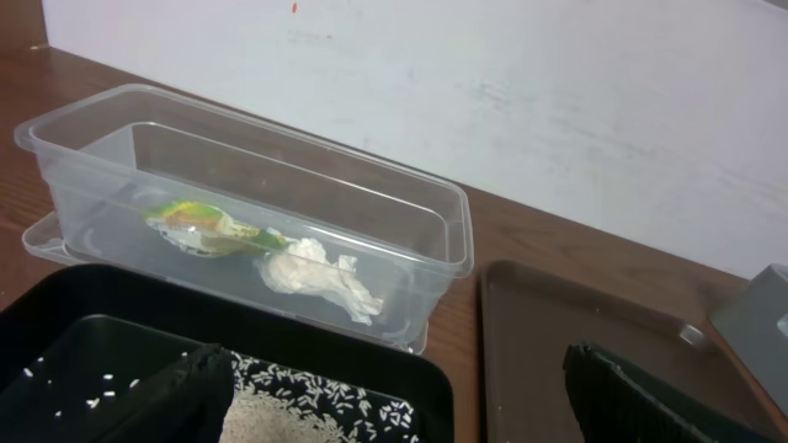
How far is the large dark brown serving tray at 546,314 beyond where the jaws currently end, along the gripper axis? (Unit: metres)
About 0.267 m along the axis.

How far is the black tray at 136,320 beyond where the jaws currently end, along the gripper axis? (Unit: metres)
About 0.146 m along the axis.

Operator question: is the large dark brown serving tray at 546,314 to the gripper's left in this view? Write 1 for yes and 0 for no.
0

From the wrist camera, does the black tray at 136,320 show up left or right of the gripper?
Left, I think.

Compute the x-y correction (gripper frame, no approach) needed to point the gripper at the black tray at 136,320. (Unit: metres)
To line the gripper up with the black tray at 136,320 in its own frame, it should move 0.181 m to the left and 0.111 m down.

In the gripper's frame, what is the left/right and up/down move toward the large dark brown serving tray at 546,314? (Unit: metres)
It's 0.158 m to the right and 0.202 m down in the gripper's frame.

